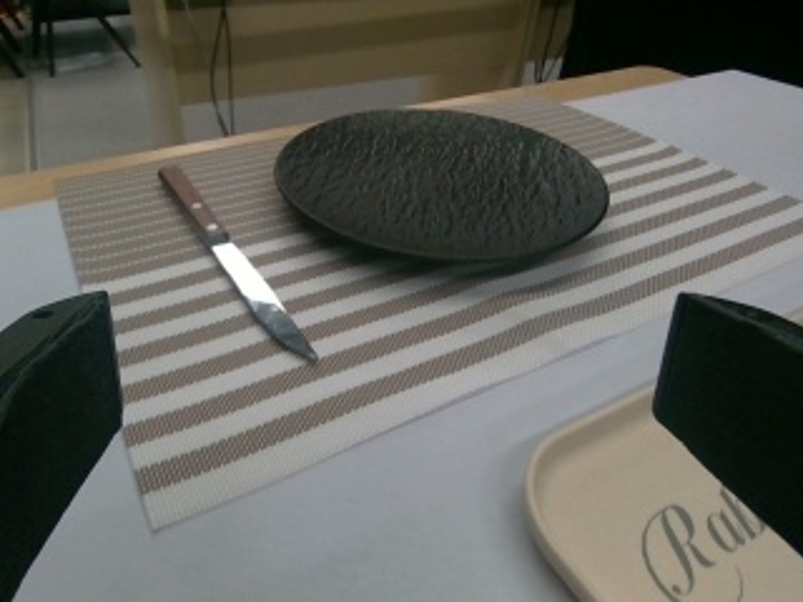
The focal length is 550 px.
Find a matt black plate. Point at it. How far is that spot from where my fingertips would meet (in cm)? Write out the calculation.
Where the fingertips would meet: pixel (377, 310), depth: about 11.2 cm
Matt black plate: pixel (445, 181), depth: about 36.9 cm
Forward = object depth - fingertip depth = 36.9 - 11.2 = 25.7 cm
Right of the fingertips: about 6.9 cm
Down from the fingertips: about -8.3 cm
Straight-line distance = sqrt(forward^2 + right^2 + down^2) = sqrt(25.7^2 + 6.9^2 + (-8.3)^2) = 27.9 cm
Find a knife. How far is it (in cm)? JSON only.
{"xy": [237, 264], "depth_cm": 29.7}
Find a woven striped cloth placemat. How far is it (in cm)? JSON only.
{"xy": [425, 302], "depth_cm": 28.1}
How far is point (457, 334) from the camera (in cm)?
26.2
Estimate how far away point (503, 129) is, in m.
0.409
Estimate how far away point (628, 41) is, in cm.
127.8
